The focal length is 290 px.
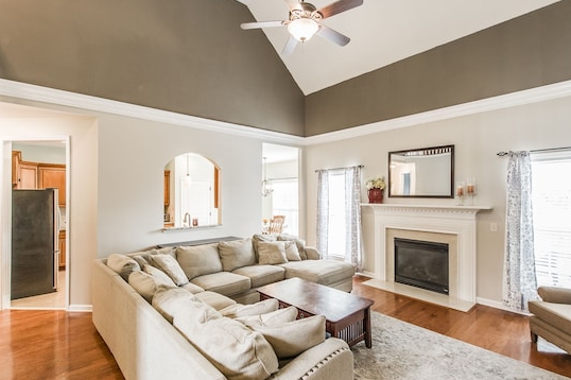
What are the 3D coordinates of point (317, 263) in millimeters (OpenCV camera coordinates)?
(513, 1161, 4554)

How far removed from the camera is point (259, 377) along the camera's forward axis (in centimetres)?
139

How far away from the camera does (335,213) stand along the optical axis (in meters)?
6.40

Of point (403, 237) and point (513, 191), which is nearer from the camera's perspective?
point (513, 191)

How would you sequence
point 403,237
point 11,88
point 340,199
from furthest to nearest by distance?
point 340,199, point 403,237, point 11,88

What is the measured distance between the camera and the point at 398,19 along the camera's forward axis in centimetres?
455

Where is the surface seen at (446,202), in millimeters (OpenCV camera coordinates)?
(2579, 198, 4615)

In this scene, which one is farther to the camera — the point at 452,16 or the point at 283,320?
the point at 452,16

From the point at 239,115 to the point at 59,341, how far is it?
419 cm

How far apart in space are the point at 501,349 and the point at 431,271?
1.83 metres

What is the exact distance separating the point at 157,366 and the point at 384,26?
5.30 meters

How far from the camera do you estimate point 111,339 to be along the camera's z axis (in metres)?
2.77

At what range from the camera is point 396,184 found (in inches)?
206

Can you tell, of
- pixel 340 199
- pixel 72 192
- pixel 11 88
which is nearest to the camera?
pixel 11 88

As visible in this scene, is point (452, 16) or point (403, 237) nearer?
point (452, 16)

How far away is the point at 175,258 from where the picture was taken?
3.95m

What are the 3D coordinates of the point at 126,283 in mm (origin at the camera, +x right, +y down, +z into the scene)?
(-1423, 846, 2643)

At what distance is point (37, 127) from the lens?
4.16 m

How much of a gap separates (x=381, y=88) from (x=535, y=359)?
4.49m

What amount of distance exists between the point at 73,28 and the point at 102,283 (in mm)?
3243

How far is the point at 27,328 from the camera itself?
353 centimetres

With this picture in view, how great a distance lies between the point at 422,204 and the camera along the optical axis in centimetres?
489

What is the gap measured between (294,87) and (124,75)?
356cm
